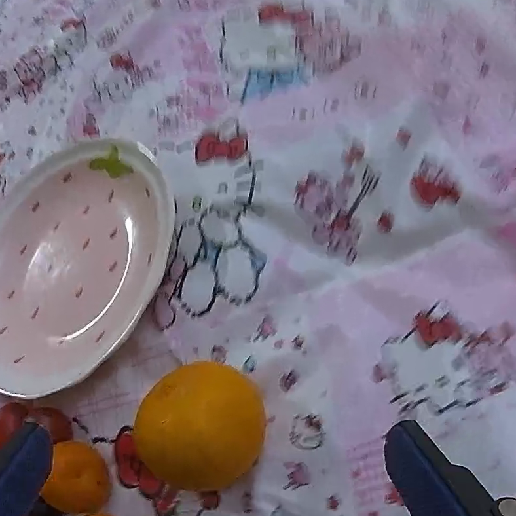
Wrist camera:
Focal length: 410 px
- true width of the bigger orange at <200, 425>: 59 mm
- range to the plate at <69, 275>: 279 mm
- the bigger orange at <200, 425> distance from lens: 163 mm
